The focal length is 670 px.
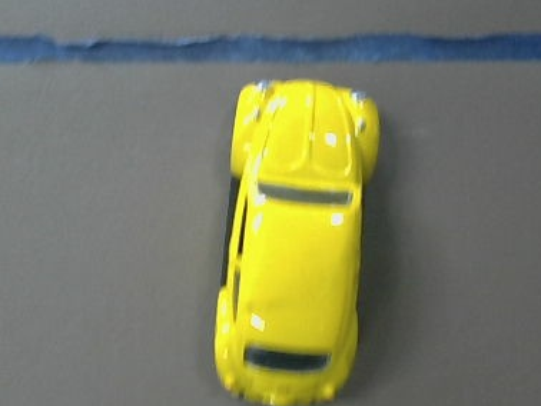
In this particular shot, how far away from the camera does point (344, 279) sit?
20.0 centimetres

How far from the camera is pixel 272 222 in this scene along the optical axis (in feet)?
0.65

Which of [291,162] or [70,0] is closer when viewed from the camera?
[291,162]

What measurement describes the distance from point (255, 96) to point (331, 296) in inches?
2.75

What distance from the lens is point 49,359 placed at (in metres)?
0.23

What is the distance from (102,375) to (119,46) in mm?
116

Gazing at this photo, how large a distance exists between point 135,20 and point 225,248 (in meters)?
0.09

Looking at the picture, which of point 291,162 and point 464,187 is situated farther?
point 464,187

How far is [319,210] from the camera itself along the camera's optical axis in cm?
20.0

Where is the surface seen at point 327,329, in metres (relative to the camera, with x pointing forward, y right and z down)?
(0.200, 0.017, 0.038)

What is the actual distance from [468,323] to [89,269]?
13.6 centimetres

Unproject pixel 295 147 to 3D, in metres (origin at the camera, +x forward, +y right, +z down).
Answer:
(0.210, 0.008, -0.017)

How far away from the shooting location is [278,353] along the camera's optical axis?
20.3 cm

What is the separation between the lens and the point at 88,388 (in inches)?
9.18

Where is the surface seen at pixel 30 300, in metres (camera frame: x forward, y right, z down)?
(0.232, -0.084, 0.034)

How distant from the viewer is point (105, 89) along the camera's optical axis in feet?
0.76

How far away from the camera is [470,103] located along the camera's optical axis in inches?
9.39

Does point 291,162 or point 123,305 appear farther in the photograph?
point 123,305

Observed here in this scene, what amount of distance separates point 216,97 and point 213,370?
0.10m

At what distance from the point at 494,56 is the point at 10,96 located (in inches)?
6.72

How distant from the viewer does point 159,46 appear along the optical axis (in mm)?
234
